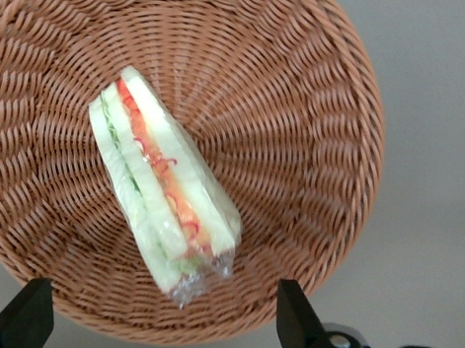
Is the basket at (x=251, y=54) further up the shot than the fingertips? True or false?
True.
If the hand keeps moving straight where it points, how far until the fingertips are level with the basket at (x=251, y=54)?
Approximately 140 mm.
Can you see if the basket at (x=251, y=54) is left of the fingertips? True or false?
False.
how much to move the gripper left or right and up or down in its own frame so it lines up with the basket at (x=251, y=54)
Right: 54 mm and up: 111 mm.
